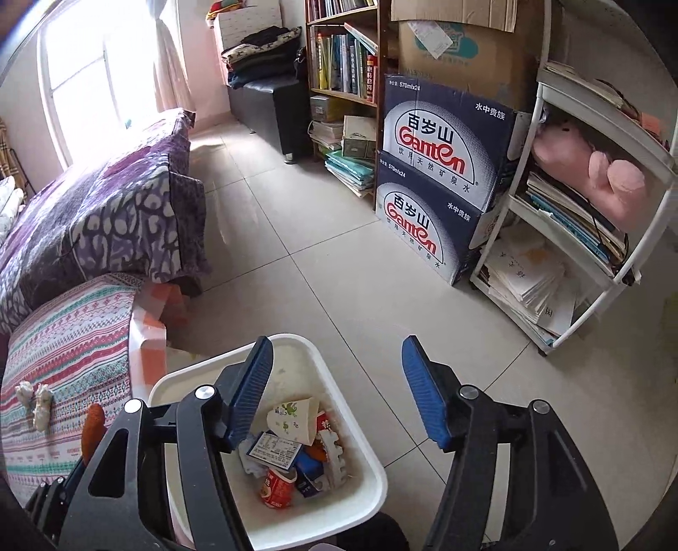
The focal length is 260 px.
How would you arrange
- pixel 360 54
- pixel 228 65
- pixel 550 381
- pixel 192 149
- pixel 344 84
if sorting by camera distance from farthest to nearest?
pixel 192 149 → pixel 228 65 → pixel 344 84 → pixel 360 54 → pixel 550 381

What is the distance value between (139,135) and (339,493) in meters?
1.392

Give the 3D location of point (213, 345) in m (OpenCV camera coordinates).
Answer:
(-0.300, 0.162, 0.559)

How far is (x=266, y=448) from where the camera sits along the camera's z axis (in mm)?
353

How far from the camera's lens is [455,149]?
1.531 feet

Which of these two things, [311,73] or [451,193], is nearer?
[451,193]

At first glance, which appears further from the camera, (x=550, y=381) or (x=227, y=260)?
(x=227, y=260)

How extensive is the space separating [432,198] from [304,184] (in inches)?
23.31

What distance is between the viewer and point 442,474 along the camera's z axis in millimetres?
366

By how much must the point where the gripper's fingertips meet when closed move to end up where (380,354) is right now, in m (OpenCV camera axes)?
(0.088, 0.131, 0.416)

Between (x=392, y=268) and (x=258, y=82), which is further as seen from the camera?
(x=258, y=82)

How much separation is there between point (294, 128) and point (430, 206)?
0.746 m

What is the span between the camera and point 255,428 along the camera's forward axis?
0.394 meters

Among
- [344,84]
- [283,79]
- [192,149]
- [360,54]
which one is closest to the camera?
[360,54]

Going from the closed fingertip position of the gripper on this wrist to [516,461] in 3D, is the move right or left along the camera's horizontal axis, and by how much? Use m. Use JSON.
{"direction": "right", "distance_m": 0.055}

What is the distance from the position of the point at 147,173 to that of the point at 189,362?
0.420 m

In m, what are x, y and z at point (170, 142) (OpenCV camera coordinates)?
(-0.521, -0.416, 0.607)

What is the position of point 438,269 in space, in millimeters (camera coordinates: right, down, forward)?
(270, -21, 676)

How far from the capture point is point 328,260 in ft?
2.396

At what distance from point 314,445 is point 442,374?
381mm

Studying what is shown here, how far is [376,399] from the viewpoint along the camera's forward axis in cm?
48.1

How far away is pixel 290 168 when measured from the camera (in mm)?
1116

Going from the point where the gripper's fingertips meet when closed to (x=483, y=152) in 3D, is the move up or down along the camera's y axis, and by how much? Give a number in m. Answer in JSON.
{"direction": "up", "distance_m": 0.278}

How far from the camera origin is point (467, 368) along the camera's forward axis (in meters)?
0.509

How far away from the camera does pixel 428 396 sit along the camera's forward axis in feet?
0.275

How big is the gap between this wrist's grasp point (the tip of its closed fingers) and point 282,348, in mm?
182

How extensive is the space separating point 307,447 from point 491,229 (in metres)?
0.600
